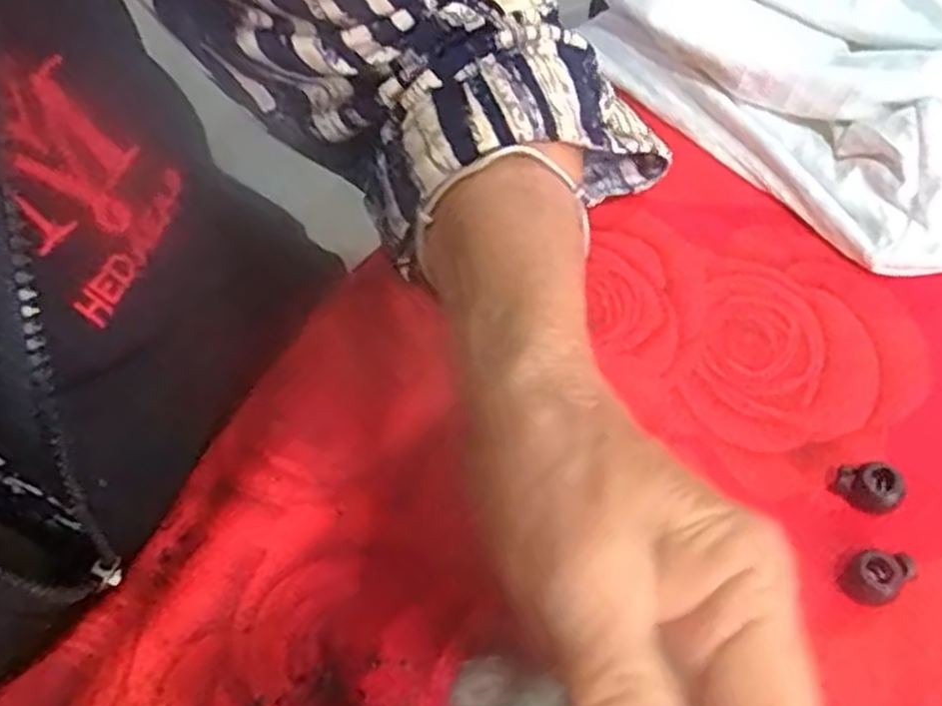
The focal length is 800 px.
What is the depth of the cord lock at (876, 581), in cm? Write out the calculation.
Opposite edges: (836, 577), (915, 577)
Real size ≈ 2.2 cm
Size in pixels = 915 − 836 = 79 px
Distance = focal length × real size / size in pixels = 800 × 2.2 / 79 = 22.3 cm
